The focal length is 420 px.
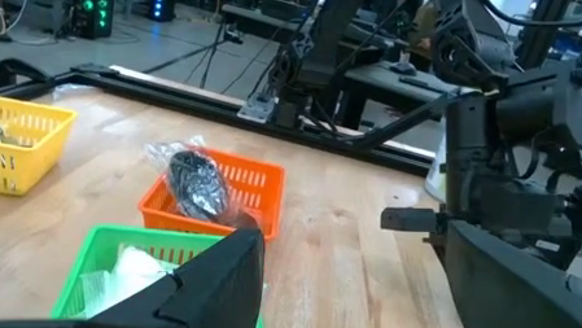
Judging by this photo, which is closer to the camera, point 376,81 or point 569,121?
point 569,121

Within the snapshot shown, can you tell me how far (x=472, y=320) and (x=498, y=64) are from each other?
0.377 metres

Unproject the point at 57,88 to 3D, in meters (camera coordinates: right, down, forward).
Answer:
(-0.370, -0.120, 0.684)

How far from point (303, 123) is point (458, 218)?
41.8cm

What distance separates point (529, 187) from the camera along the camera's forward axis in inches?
13.77

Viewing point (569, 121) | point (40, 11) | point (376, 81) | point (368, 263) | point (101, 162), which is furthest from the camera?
point (40, 11)

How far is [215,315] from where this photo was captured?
0.234ft

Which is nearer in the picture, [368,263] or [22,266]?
[22,266]

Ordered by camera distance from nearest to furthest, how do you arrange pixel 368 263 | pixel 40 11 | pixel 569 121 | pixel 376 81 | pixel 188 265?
pixel 188 265 < pixel 569 121 < pixel 368 263 < pixel 376 81 < pixel 40 11

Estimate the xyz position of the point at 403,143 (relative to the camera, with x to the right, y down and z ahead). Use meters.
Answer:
(0.225, -0.041, 0.826)

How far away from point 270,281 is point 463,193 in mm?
196

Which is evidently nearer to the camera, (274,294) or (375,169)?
(274,294)

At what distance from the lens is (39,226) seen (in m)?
0.376

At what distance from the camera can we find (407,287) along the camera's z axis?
0.421 meters

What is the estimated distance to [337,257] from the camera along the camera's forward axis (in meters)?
0.442

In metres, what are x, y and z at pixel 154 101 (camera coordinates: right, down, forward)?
(-0.233, -0.107, 0.735)

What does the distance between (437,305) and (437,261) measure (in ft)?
0.279

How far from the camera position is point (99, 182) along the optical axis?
46.8cm

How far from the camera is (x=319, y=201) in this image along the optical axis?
1.813 feet

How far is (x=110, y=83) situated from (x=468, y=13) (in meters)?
0.583

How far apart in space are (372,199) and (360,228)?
100 millimetres

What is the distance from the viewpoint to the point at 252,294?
9.2 centimetres

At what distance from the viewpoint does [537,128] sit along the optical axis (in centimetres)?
34.0
